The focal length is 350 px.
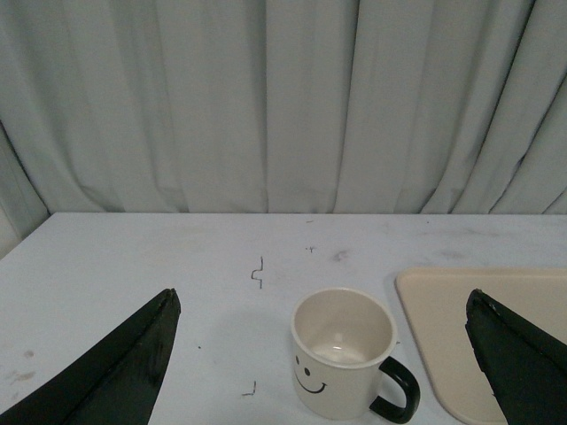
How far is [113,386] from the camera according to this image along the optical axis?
0.069 m

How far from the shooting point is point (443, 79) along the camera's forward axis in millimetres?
495

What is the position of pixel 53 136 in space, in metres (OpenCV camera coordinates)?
(-0.355, -0.125, 0.542)

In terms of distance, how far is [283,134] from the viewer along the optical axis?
533 mm

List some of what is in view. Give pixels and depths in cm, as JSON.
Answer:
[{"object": "mug", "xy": [341, 355], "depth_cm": 38.2}, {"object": "table", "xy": [134, 257], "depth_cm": 53.6}]

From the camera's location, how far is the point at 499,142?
0.537 metres

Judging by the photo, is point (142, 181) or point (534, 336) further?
point (142, 181)

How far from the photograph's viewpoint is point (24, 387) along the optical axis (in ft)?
1.133

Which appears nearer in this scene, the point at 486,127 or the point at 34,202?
the point at 486,127

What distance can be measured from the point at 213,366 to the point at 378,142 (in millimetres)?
390

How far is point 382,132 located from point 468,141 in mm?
136

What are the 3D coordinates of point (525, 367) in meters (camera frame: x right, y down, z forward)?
(0.054, 0.033, 0.078)

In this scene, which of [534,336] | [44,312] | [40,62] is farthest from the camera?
[40,62]

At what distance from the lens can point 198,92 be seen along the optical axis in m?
0.496

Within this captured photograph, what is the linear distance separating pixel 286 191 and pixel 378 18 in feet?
0.947

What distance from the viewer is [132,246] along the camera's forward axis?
0.560 m

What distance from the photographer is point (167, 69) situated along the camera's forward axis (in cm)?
47.7

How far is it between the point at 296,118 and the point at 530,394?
18.84 inches
